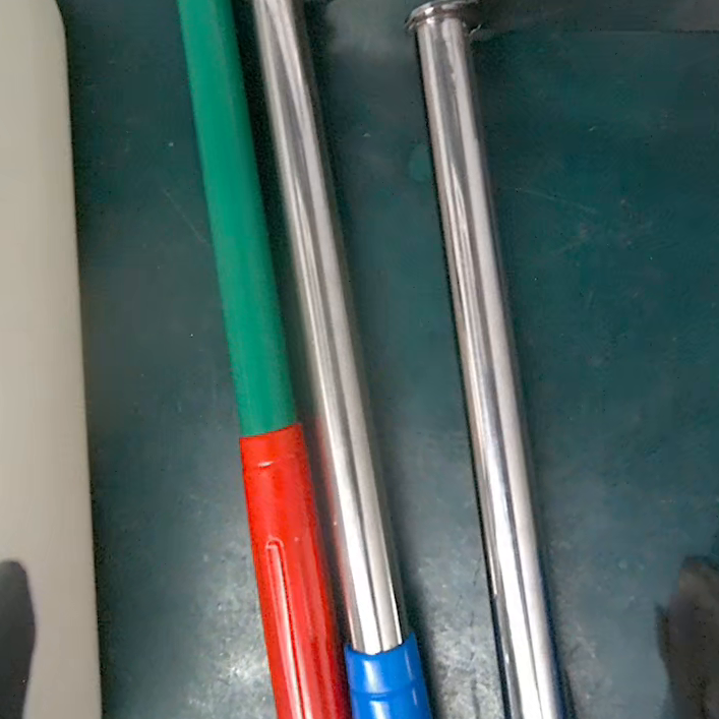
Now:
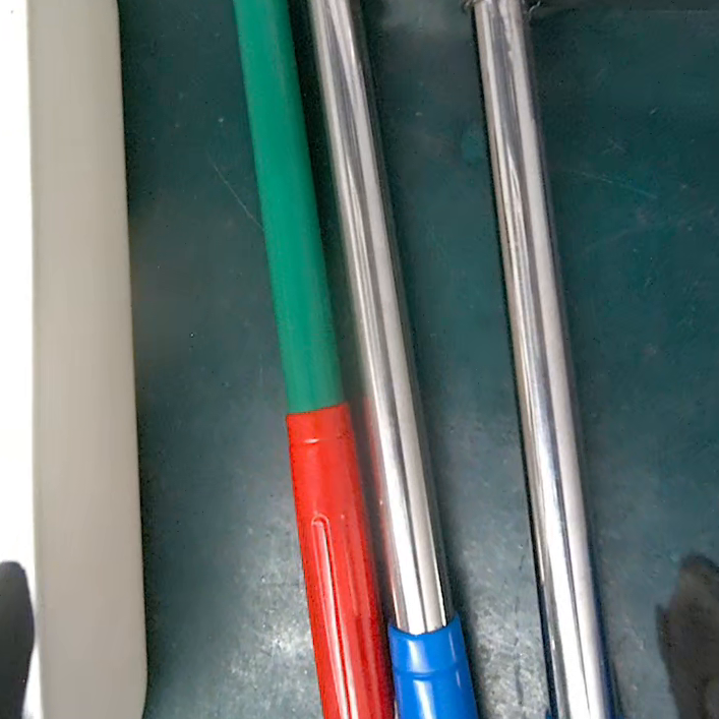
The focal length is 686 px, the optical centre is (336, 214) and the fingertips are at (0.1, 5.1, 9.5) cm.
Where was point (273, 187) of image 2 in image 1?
[223, 210]
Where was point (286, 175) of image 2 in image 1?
[236, 197]
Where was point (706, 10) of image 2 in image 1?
[639, 31]
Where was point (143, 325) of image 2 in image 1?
[95, 350]
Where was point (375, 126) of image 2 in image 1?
[324, 147]
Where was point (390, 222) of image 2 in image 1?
[339, 242]
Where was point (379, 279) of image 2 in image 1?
[330, 299]
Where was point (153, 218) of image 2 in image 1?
[103, 241]
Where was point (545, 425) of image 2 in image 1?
[494, 439]
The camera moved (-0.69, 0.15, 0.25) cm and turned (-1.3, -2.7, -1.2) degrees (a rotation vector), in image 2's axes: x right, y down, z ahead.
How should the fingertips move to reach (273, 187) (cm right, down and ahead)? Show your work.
Same point in image 1: (223, 210)
Lens distortion: small
Corrected for the turn = (223, 210) rotated by (1.3, 2.7, 1.2) degrees = (256, 192)
Shift in x = 256 - 273 = -17 px
Pixels from centre = 256 - 336 = -80 px
Depth = (focal length × move right - pixels from centre × move ahead) / shift = (686 × (-0.69) - (-80) × 0.25) / (-17) = (-473.34 - (-20)) / (-17) = -453.34 / (-17) = 26.7 cm
Right of the camera = (x - centre x) × depth / focal length = (273 - 336) × 26.7 / 686 = -2.5 cm
Down from the camera = (y - centre y) × depth / focal length = (187 - 214) × 26.7 / 686 = -1.1 cm
Offset = (right, down, depth) - fingertips = (-2.5, -1.1, 26.7) - (0.1, 5.1, 9.5) = (-2.6, -6.2, 17.2) cm
Between the fingers? no
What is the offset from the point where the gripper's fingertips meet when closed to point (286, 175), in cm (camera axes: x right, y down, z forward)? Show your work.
Same point in image 1: (236, 197)
Lens distortion: small
Corrected for the turn = (236, 197) rotated by (1.3, 2.7, 1.2) degrees = (269, 180)
Shift in x = 269 - 286 = -17 px
Pixels from centre = 269 - 336 = -67 px
Depth = (focal length × move right - pixels from centre × move ahead) / shift = (686 × (-0.69) - (-67) × 0.25) / (-17) = (-473.34 - (-16.75)) / (-17) = -456.59 / (-17) = 26.9 cm
Right of the camera = (x - centre x) × depth / focal length = (286 - 336) × 26.9 / 686 = -2.0 cm
Down from the camera = (y - centre y) × depth / focal length = (175 - 214) × 26.9 / 686 = -1.5 cm
Offset = (right, down, depth) - fingertips = (-2.0, -1.5, 26.9) - (0.1, 5.1, 9.5) = (-2.1, -6.6, 17.4) cm
Between the fingers? no
